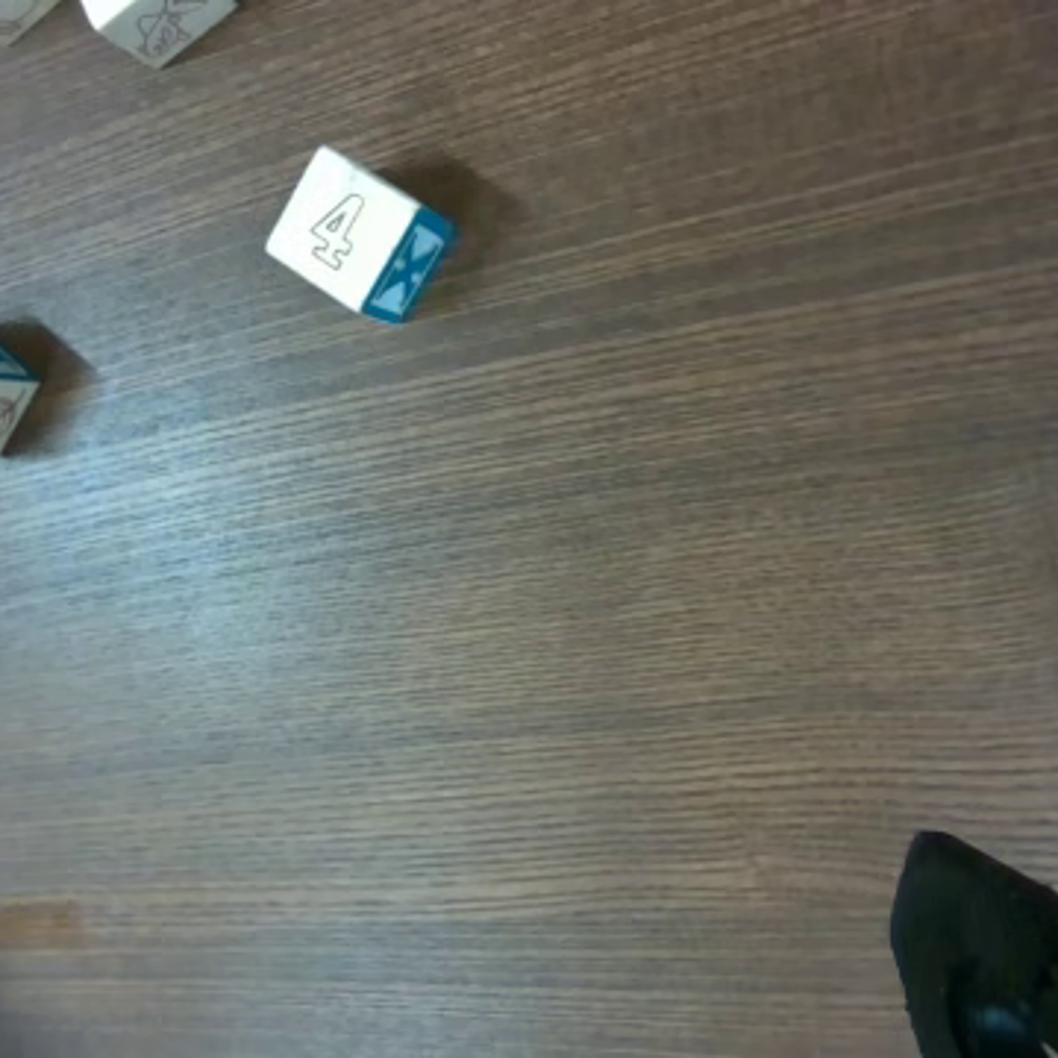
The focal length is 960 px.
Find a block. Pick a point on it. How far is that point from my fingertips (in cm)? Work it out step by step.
Where the fingertips would meet: pixel (432, 876), depth: about 9.5 cm
Block: pixel (362, 239), depth: about 22.9 cm
Forward = object depth - fingertip depth = 22.9 - 9.5 = 13.4 cm
Right of the fingertips: about -1.7 cm
Down from the fingertips: about -10.4 cm
Distance = sqrt(forward^2 + right^2 + down^2) = sqrt(13.4^2 + (-1.7)^2 + (-10.4)^2) = 17.0 cm
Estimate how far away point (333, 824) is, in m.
0.278
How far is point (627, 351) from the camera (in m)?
0.242
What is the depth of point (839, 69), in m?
0.222
